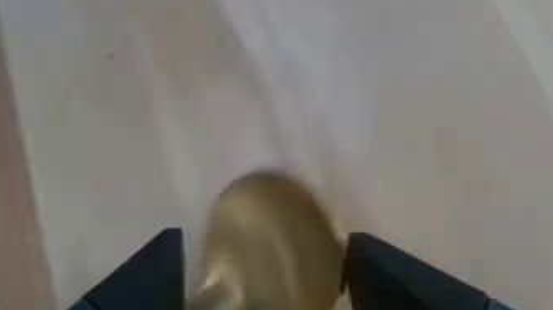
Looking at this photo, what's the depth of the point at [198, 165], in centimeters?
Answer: ~14cm.
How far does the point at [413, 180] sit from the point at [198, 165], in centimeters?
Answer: ~5cm.
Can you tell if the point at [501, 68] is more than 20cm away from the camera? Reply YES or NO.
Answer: NO.
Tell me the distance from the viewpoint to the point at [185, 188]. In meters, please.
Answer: ~0.14m.
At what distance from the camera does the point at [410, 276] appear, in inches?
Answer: ~3in.
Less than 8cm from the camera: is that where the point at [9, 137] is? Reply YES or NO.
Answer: NO.
